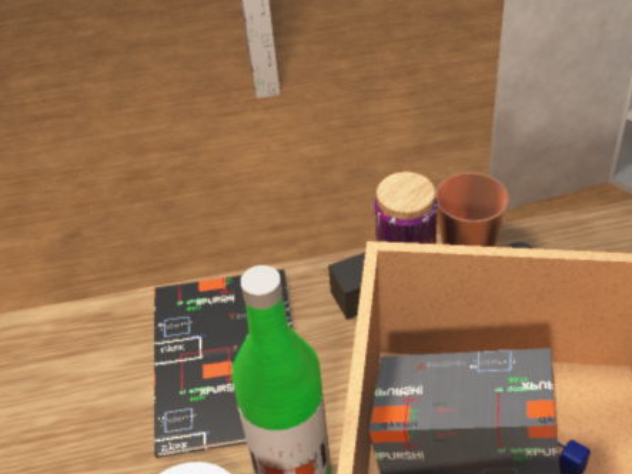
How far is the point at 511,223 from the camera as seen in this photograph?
1.130 m

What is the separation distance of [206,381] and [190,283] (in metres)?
0.150

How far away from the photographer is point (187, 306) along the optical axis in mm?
1057

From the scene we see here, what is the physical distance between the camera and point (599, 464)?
2.874 ft

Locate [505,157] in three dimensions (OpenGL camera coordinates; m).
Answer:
(0.408, 0.170, -1.884)

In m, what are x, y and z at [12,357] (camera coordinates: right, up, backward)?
(-0.345, -0.137, -1.034)

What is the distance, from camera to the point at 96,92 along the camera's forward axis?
243.1cm

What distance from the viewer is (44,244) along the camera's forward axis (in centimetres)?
202.9

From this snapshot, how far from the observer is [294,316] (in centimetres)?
104.7

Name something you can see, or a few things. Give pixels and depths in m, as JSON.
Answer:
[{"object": "bottle", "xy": [281, 401], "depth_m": 0.736}, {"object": "plug", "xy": [572, 460], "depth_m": 0.841}]

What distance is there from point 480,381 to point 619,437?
0.195 meters

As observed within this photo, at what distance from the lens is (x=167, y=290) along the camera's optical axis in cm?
107.7

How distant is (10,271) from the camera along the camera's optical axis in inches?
77.80
